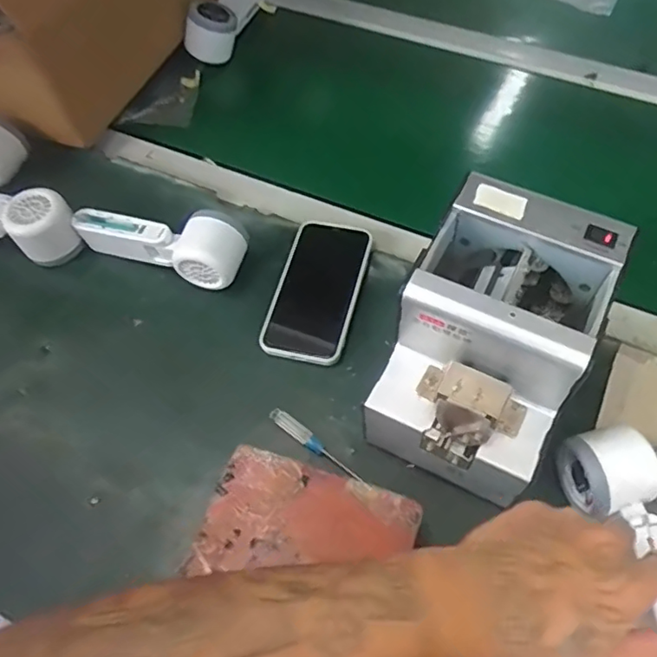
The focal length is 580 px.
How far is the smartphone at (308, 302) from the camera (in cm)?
53.7
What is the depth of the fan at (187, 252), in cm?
55.5
